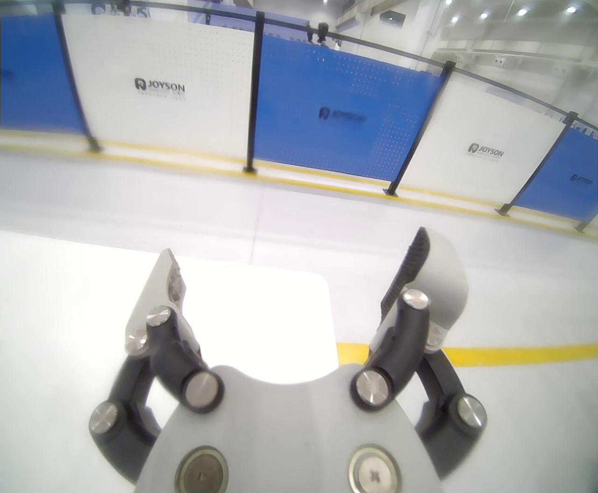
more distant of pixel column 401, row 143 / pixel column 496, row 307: pixel column 401, row 143
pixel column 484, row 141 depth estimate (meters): 2.02
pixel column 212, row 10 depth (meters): 1.44
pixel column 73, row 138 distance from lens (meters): 1.96
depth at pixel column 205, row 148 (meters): 2.06
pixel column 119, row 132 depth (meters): 1.95
